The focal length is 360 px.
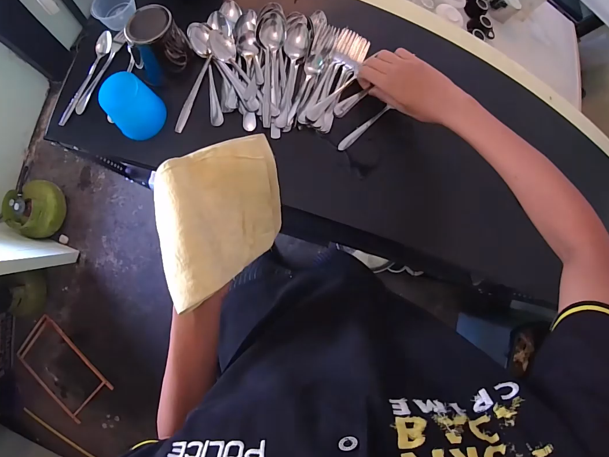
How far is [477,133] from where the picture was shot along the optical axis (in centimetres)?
40.3

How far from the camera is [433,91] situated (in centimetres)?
44.4

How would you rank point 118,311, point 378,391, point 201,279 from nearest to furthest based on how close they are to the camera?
point 378,391 → point 201,279 → point 118,311

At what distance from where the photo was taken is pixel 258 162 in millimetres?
428

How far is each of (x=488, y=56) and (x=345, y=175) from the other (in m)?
0.440

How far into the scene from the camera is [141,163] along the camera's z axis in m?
0.506

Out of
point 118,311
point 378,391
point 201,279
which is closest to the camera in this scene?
point 378,391

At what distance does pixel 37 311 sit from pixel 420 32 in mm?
1883

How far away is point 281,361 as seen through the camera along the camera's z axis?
351 millimetres

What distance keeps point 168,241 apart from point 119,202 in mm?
1272

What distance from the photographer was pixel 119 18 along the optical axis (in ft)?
1.489

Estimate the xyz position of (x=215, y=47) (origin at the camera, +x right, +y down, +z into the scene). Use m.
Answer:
(-0.129, -0.272, 0.468)

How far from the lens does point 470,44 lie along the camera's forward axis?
605mm

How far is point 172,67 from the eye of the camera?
1.487 feet

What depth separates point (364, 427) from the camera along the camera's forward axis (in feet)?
0.700

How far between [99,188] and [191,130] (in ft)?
3.968

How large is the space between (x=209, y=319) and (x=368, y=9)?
1.950ft

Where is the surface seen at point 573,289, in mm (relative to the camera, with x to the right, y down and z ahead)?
(263, 52, 270)

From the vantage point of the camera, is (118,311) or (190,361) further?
(118,311)

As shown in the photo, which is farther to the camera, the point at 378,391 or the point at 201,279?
the point at 201,279

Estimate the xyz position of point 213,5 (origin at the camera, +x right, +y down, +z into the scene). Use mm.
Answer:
(-141, -362, 478)

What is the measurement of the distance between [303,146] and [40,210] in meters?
1.225
